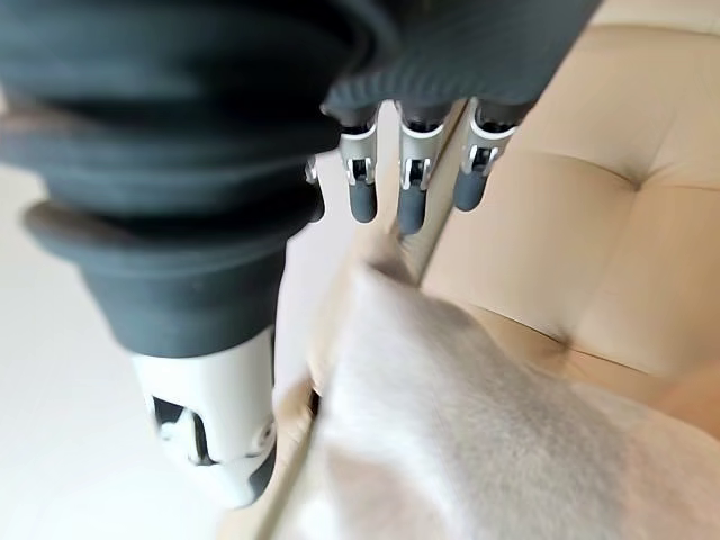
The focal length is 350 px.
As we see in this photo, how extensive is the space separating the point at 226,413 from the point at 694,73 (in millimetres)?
649

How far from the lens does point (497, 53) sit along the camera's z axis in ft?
0.20

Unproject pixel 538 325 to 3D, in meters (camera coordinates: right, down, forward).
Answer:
(0.238, 0.047, 0.436)

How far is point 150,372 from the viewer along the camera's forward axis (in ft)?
0.20

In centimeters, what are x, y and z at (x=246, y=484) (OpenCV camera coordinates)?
(-2.2, 4.5, 8.1)

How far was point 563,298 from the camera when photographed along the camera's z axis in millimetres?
432

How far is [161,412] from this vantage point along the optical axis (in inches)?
2.60

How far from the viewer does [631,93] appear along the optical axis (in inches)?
17.81

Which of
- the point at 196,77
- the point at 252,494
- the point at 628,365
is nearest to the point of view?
the point at 196,77

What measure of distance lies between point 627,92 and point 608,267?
0.773ft

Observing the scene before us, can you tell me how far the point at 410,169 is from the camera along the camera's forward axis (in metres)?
0.16

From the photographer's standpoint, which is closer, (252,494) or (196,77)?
(196,77)

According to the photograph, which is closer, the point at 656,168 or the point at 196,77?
the point at 196,77

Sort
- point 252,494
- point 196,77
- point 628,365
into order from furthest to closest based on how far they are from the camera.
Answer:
1. point 628,365
2. point 252,494
3. point 196,77

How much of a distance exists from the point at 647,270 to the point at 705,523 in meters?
0.36

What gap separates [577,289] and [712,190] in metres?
0.18

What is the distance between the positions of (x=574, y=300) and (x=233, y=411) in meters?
0.47

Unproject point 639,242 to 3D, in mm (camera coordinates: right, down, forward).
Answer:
(344, -52, 413)

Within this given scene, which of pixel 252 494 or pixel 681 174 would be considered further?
pixel 681 174

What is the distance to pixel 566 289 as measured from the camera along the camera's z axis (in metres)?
0.43

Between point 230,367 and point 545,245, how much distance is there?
0.48m

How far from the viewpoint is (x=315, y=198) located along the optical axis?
2.58 inches

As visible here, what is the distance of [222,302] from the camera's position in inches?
2.26
